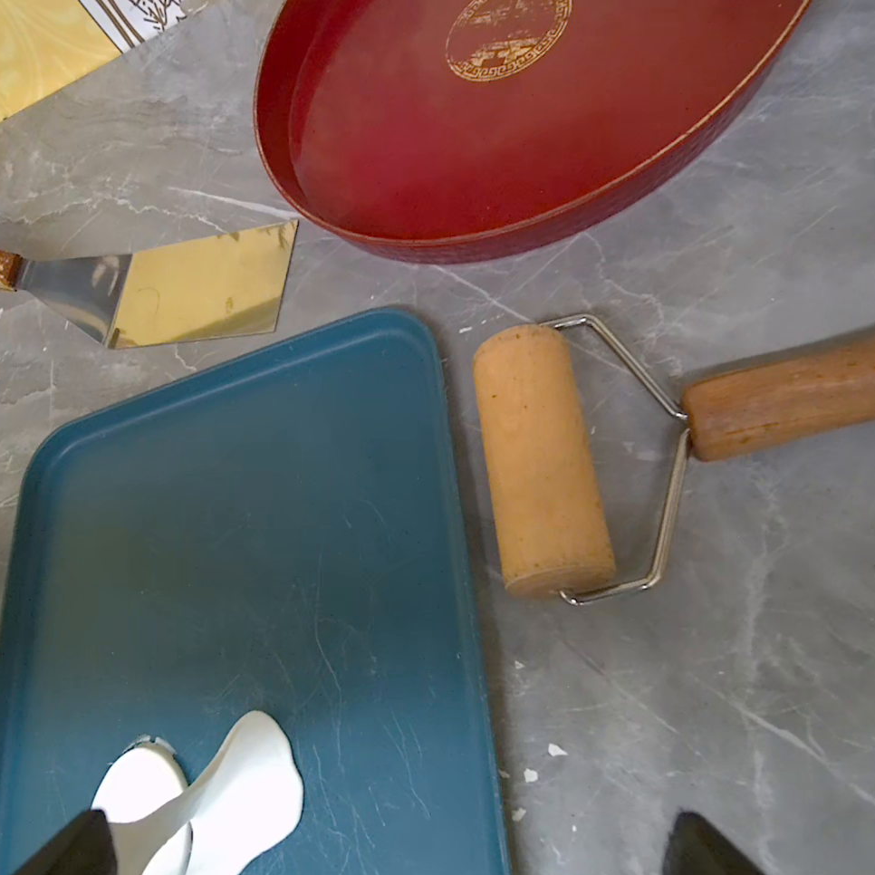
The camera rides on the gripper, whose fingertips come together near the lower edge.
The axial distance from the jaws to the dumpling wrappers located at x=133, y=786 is 0.132 metres.
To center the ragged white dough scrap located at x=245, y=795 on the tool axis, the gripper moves 0.057 metres to the left and 0.133 metres down.
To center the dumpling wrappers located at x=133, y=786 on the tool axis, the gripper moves 0.114 metres to the left and 0.149 metres down.
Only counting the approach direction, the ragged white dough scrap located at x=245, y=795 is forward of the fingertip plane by 0.115 metres.
